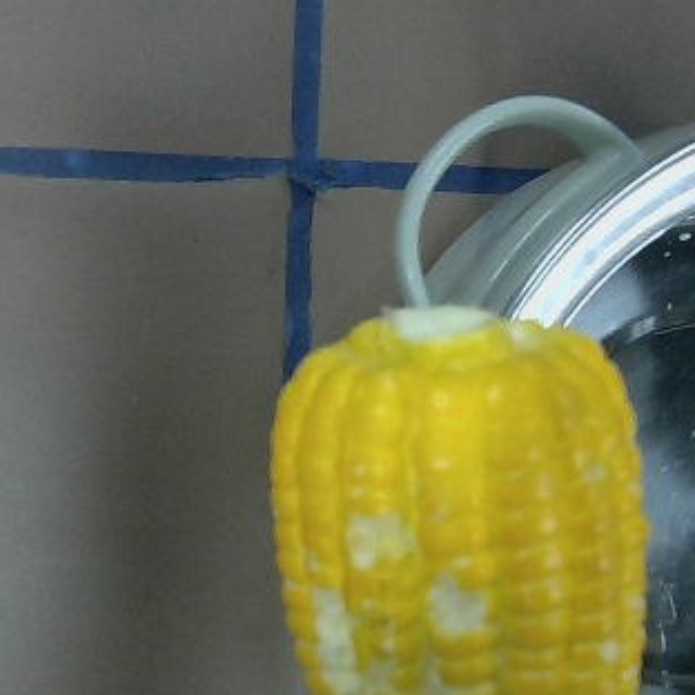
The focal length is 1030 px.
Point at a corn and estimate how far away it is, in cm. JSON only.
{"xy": [457, 486], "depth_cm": 11.5}
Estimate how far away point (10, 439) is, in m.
0.36
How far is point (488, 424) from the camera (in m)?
0.12
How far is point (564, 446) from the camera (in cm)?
11.8
